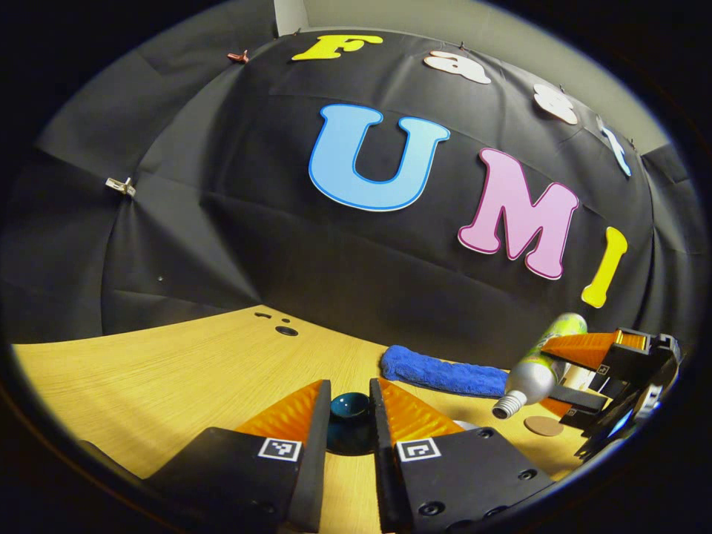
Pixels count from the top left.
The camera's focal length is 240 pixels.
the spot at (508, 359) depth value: 0.546 m
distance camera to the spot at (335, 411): 0.107 m
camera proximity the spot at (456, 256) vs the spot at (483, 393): The spot at (483, 393)
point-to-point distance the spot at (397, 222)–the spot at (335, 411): 0.497 m
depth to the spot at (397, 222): 0.544 m
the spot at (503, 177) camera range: 0.489 m
